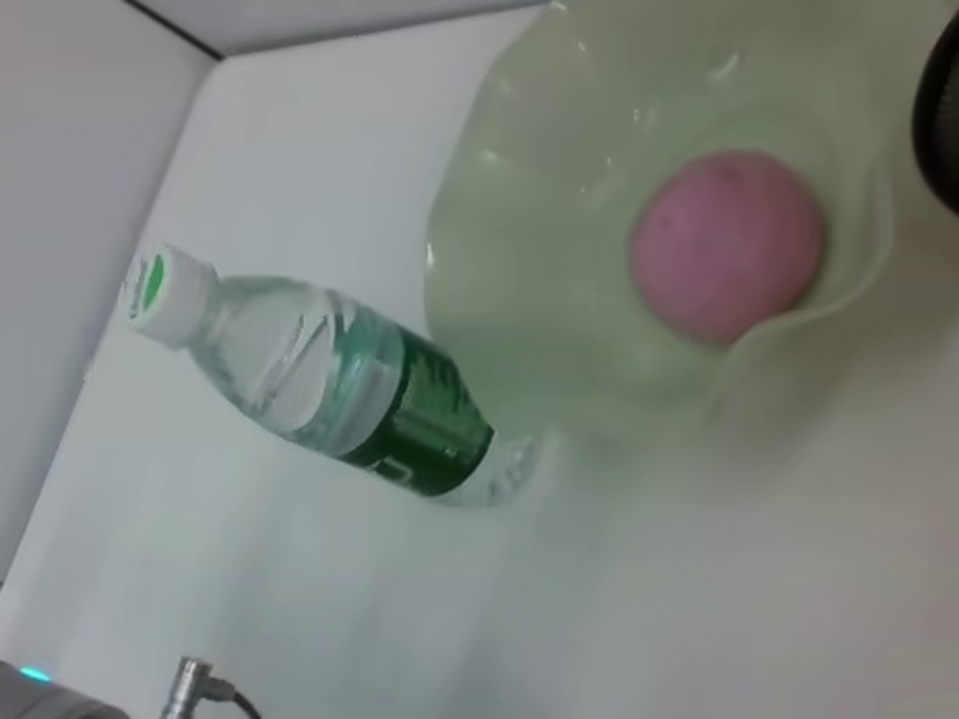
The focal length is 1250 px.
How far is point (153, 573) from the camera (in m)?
0.710
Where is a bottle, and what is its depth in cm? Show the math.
Pixel: (325, 387)
Edge pixels: (297, 443), (359, 305)
Span in pixels = √((359 - 297)² + (443 - 305)²) = 151 px
Real span ≈ 5.6 cm
Depth = focal length × real span / span in pixels = 1250 × 5.6 / 151 = 46.4 cm
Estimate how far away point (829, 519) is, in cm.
40.8
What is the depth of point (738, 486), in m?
0.438
